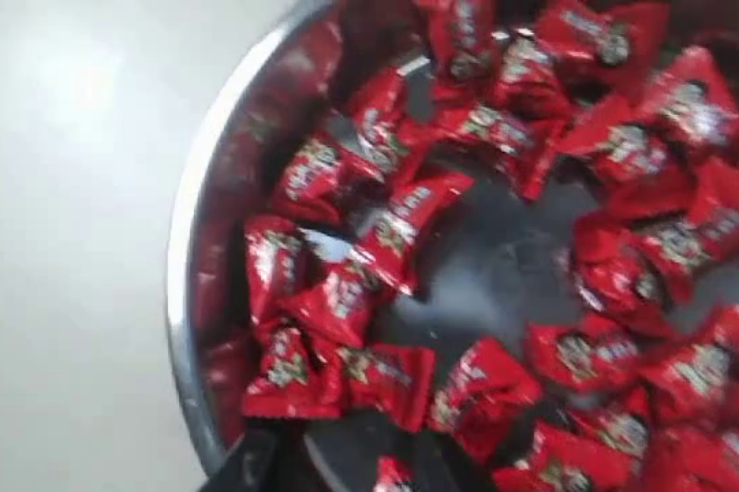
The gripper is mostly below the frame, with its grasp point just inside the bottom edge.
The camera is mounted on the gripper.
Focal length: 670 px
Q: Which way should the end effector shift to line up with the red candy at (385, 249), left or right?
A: right
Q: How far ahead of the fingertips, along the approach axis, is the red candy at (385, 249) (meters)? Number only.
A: 0.12
